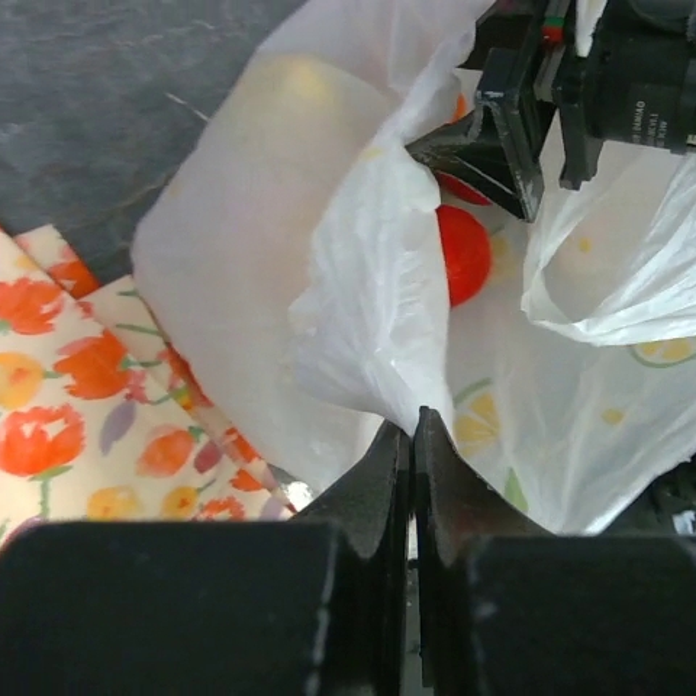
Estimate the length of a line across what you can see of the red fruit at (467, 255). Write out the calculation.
Real size ~ 6.6 cm
Edge pixels: (461, 209), (473, 295)
Size in the image = sqrt((473 - 461)**2 + (295 - 209)**2) = 87 px
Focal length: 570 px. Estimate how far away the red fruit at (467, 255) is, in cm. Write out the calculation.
Depth = focal length * real size / size in the image = 570 * 6.6 / 87 = 43.2 cm
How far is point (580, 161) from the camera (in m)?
0.250
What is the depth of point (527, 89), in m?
0.203
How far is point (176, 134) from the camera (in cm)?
36.1
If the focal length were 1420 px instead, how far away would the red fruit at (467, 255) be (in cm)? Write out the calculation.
Depth = focal length * real size / size in the image = 1420 * 6.6 / 87 = 107.7 cm
